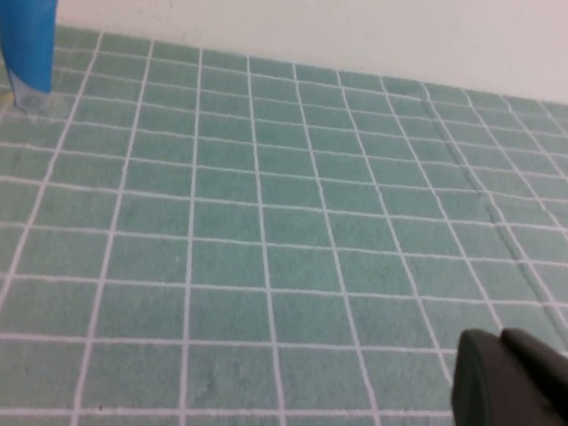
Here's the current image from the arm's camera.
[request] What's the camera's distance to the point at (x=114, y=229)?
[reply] 35.1 cm
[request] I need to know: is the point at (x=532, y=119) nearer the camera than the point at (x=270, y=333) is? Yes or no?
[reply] No
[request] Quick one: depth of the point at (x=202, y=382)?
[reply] 28.0 cm
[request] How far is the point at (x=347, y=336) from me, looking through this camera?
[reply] 32.1 cm
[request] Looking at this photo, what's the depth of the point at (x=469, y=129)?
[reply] 56.4 cm
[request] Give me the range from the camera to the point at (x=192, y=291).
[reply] 32.4 cm
